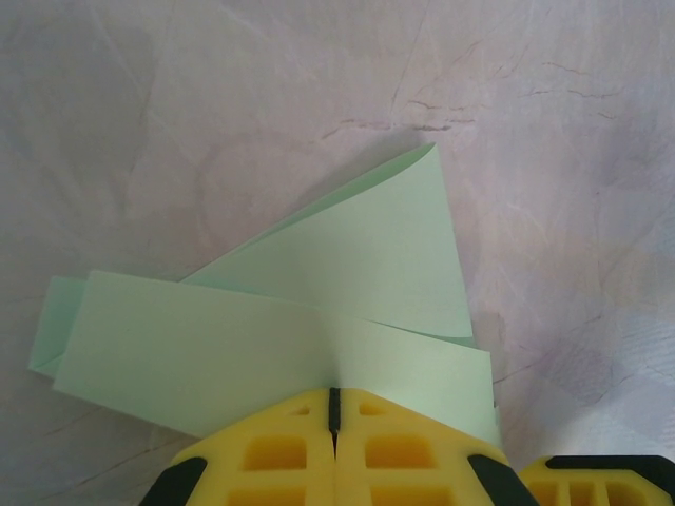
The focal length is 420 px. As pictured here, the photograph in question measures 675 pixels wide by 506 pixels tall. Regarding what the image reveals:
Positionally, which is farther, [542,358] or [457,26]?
[542,358]

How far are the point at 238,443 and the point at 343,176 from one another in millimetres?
50

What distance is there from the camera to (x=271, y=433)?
0.228ft

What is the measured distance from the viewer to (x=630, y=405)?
8.73 inches

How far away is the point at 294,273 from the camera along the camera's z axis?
3.07 inches

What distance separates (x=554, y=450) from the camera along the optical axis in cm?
18.0

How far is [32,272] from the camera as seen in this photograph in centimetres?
5.5

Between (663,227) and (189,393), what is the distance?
0.199 m

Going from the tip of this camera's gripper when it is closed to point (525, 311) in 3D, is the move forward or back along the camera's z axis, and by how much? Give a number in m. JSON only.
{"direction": "forward", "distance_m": 0.038}

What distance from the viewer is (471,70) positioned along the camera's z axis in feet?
0.290

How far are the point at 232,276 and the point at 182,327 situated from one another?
11 millimetres

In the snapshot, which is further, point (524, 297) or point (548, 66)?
point (524, 297)

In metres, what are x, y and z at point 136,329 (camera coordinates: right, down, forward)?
(-0.030, 0.011, 0.063)

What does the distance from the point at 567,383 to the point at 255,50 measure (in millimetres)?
171

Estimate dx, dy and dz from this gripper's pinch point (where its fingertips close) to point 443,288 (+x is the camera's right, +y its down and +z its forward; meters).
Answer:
(0.027, -0.027, 0.012)

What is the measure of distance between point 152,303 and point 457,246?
0.071 m

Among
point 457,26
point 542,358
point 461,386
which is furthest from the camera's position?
point 542,358

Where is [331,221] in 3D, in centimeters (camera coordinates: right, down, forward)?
(0.0, -0.6, 7.9)

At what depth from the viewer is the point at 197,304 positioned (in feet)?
0.223

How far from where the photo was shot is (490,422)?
0.454 feet

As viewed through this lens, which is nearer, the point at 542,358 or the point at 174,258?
the point at 174,258

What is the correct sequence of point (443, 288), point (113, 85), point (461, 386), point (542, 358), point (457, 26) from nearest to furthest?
point (113, 85) < point (457, 26) < point (443, 288) < point (461, 386) < point (542, 358)

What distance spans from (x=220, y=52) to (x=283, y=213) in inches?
1.07

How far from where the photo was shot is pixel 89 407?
6.5 cm

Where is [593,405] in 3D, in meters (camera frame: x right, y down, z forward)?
(0.122, 0.070, 0.190)

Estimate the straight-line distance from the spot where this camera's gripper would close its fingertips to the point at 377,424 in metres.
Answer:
0.023

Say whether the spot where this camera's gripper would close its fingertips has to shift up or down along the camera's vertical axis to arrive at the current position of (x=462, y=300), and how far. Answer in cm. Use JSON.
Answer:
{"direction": "up", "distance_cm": 2.3}
